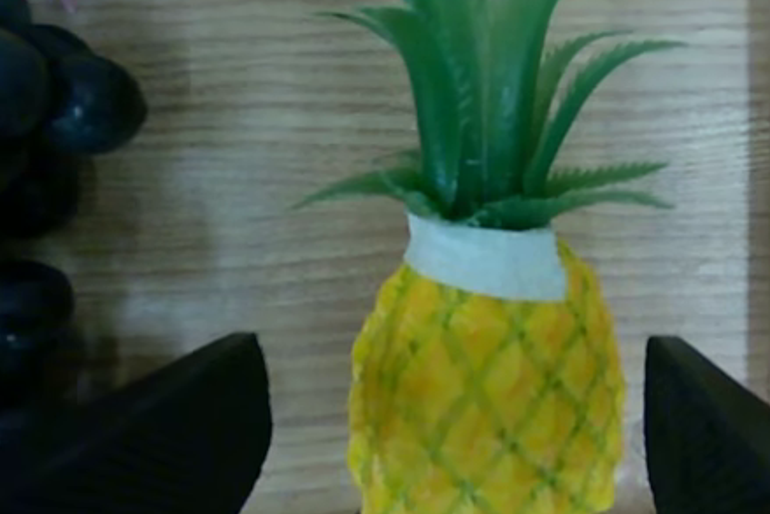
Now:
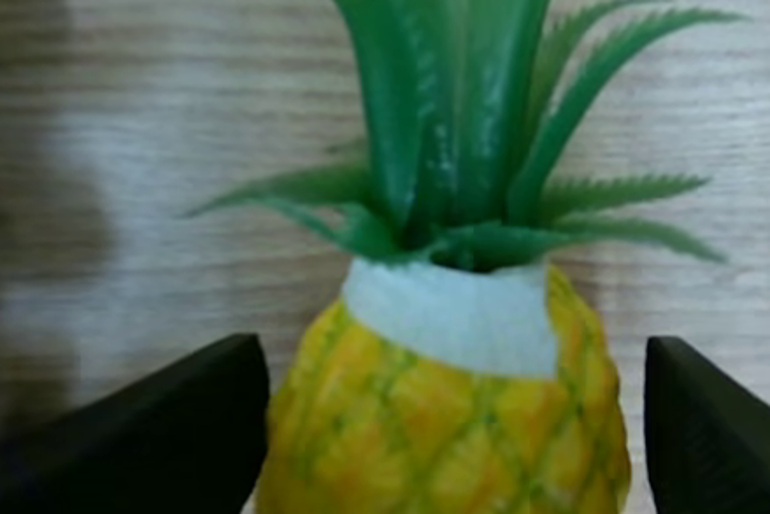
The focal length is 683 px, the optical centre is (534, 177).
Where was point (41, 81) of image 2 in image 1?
[165, 124]
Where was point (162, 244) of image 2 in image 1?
[250, 247]
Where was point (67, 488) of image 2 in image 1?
on the gripper
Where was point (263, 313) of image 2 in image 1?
[326, 300]
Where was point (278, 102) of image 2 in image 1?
[339, 136]
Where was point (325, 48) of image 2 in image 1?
[375, 94]
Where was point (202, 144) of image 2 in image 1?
[282, 169]
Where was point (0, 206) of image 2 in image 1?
[131, 219]
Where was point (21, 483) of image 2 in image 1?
on the gripper
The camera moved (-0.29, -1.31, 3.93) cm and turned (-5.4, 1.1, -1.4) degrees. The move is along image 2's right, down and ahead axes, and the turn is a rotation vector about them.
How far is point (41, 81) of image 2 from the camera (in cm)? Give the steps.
Same point in image 1: (165, 124)
Lens distortion: small
Corrected for the turn = (165, 124) rotated by (5.4, -1.1, 1.4) degrees = (145, 48)
Disparity in x = 145 - 41 = 104 px
Pixels from centre = 145 - 534 = -389 px
Depth = (focal length · move right - pixels from centre · move ahead) / disparity = (683 · (-0.29) - (-389) · 3.93) / 104 = (-198.07 - (-1528.77)) / 104 = 1330.7 / 104 = 12.8 cm
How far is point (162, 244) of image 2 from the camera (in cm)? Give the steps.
Same point in image 1: (250, 247)
Lens distortion: small
Corrected for the turn = (250, 247) rotated by (5.4, -1.1, 1.4) degrees = (235, 176)
Disparity in x = 235 - 162 = 73 px
Pixels from centre = 235 - 534 = -299 px
Depth = (focal length · move right - pixels from centre · move ahead) / disparity = (683 · (-0.29) - (-299) · 3.93) / 73 = (-198.07 - (-1175.07)) / 73 = 977 / 73 = 13.4 cm
